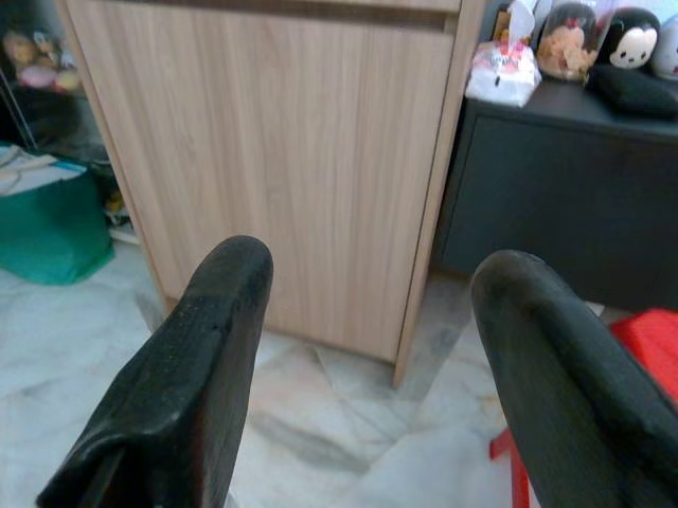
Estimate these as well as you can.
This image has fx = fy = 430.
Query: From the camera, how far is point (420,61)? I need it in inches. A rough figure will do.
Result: ~19 in.
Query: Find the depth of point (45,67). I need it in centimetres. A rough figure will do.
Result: ~103 cm.
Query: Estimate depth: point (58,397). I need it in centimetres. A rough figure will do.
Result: ~86 cm.
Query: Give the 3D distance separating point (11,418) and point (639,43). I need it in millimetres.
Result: ~1380 mm.
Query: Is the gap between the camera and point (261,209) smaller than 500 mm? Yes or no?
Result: No.
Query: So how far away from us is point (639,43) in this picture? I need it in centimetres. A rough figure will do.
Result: ~79 cm.
